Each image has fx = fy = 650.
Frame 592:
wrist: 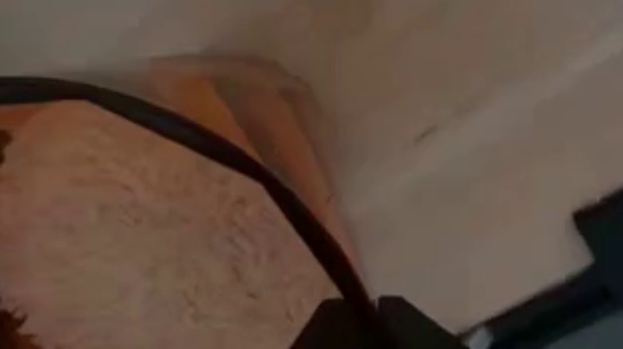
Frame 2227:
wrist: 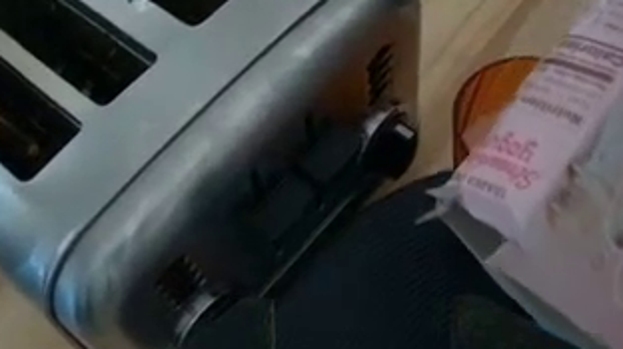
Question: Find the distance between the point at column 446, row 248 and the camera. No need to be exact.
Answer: approximately 18 inches

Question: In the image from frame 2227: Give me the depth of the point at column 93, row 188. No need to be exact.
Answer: approximately 11 inches

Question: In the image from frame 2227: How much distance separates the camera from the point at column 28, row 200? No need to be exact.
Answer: approximately 11 inches

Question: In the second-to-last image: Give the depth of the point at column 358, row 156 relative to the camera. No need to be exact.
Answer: approximately 8 inches

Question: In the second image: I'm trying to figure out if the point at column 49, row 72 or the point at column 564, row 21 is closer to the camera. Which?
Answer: the point at column 49, row 72

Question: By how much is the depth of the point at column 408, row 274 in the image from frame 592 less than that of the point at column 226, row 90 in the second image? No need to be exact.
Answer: 3 inches

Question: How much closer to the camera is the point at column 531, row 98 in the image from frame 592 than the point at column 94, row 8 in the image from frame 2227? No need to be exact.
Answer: 5 inches

